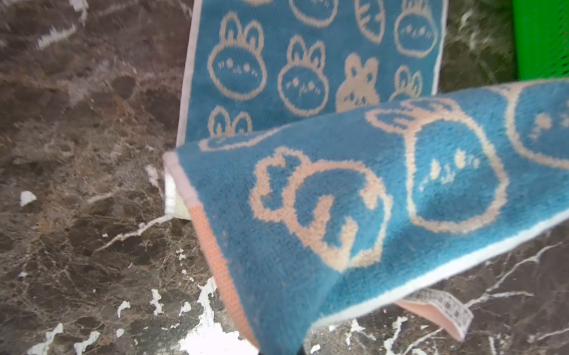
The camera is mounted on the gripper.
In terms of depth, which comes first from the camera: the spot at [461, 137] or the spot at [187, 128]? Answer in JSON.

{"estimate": "spot at [461, 137]"}

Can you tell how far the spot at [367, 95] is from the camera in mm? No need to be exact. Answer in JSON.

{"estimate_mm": 286}

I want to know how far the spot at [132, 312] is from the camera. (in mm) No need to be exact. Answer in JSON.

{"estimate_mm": 210}

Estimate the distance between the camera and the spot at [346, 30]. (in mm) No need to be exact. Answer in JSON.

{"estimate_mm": 280}

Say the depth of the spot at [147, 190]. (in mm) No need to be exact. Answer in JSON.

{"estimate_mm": 218}

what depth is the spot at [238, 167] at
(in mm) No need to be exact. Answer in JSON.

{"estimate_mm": 110}

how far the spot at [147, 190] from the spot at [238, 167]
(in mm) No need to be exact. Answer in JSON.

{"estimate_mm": 142}

